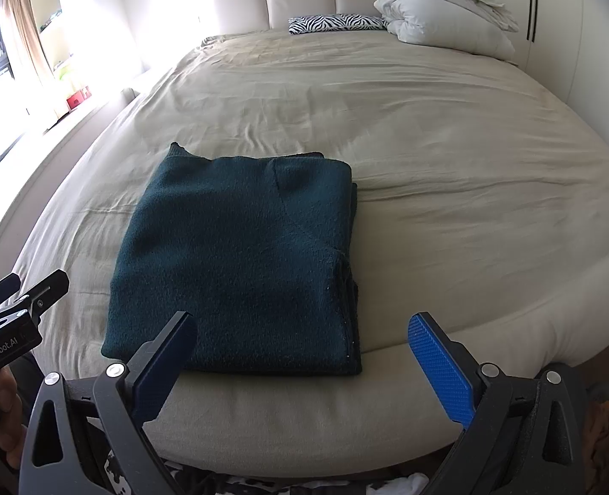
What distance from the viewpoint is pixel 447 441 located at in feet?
0.486

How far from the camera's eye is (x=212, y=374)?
20.5 cm

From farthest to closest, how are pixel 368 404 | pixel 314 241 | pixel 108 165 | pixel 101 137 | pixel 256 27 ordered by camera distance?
pixel 256 27 > pixel 101 137 > pixel 108 165 > pixel 314 241 > pixel 368 404

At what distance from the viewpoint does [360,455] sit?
0.507 ft

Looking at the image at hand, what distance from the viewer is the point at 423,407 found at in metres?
0.170

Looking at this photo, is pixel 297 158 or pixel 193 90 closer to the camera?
pixel 297 158

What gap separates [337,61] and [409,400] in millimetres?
838

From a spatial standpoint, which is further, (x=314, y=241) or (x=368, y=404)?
(x=314, y=241)

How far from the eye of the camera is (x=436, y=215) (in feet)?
0.929

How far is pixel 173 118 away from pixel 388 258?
56.5 centimetres

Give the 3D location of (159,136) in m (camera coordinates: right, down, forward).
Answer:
(-0.313, -0.237, 0.469)

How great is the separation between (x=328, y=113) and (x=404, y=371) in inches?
16.80

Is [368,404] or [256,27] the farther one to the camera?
[256,27]

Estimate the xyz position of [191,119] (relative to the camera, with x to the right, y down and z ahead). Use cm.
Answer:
(-24.8, -27.9, 49.3)

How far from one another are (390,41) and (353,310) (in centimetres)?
119.0

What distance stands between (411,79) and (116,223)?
0.721 meters

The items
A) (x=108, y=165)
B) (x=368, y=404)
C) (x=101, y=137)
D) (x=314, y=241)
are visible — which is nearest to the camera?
(x=368, y=404)

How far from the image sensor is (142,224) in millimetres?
235

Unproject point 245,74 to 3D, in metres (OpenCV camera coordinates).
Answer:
(-0.173, -0.503, 0.638)

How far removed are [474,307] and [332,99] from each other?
1.496 feet

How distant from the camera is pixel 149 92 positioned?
0.700 m

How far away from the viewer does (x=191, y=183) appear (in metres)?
0.279

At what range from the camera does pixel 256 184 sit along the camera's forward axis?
0.906 ft
